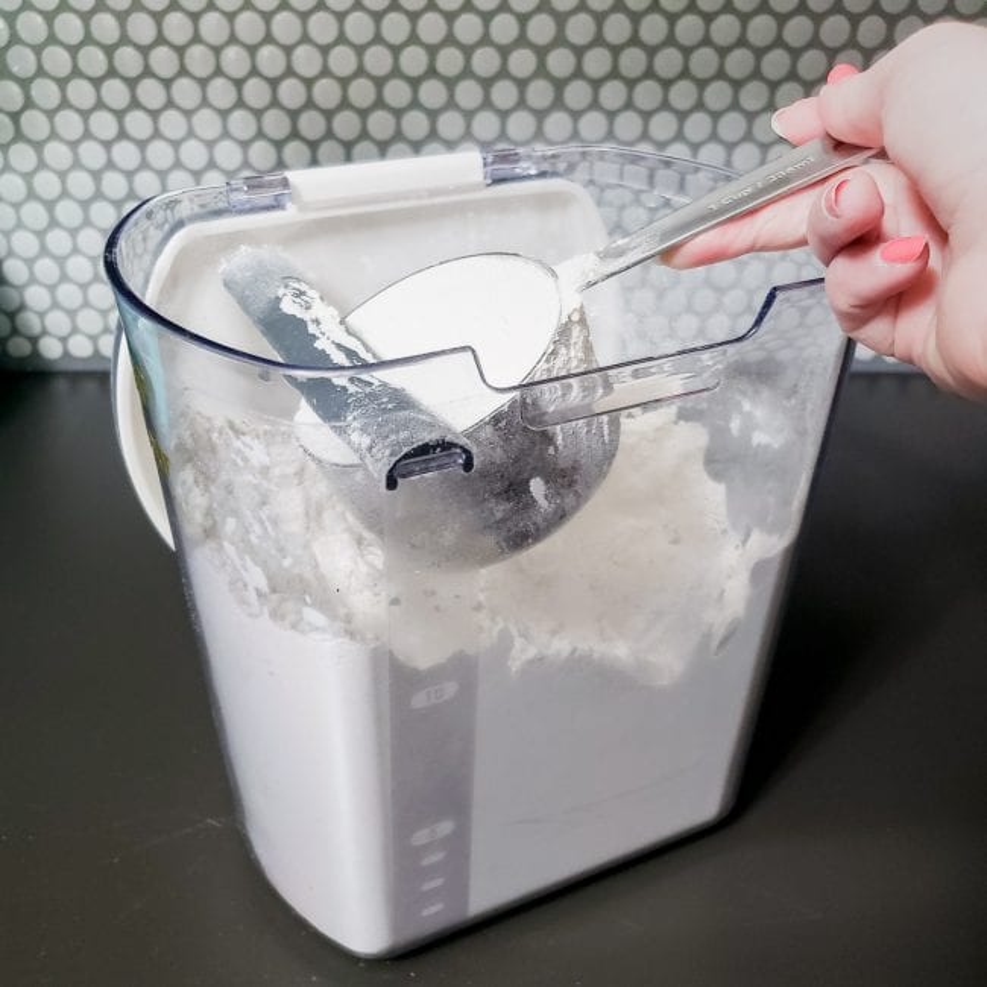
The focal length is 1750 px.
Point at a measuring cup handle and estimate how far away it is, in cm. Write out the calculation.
Pixel: (729, 204)
Opposite edges: (583, 286), (875, 149)
Size in pixels = √((875 − 583)² + (286 − 149)²) = 323 px
Physical size ≈ 10.3 cm
Depth = focal length × physical size ÷ size in pixels = 1750 × 10.3 ÷ 323 = 55.8 cm
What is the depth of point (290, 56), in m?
0.823
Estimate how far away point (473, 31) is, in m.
0.819
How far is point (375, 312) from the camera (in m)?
0.620
